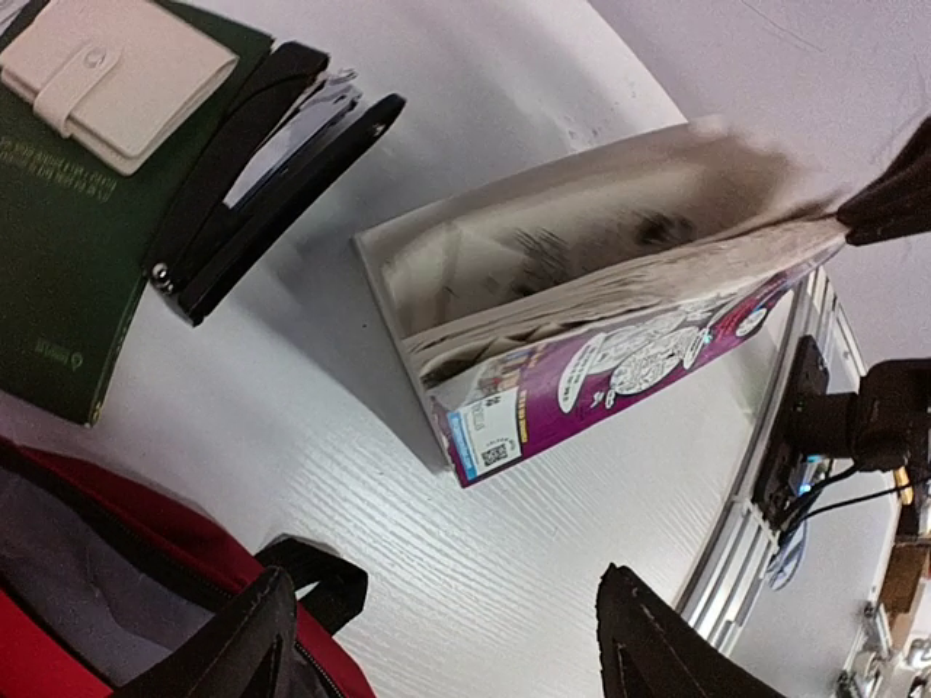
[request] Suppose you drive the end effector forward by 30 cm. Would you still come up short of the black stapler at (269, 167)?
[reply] nope
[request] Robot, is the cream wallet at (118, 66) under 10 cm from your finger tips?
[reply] nope
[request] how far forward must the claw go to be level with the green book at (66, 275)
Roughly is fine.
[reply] Around 10 cm forward.
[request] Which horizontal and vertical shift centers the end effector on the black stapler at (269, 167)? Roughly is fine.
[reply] Correction is 8 cm to the left and 7 cm up.
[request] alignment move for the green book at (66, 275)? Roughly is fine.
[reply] The move is 17 cm to the left and 4 cm up.
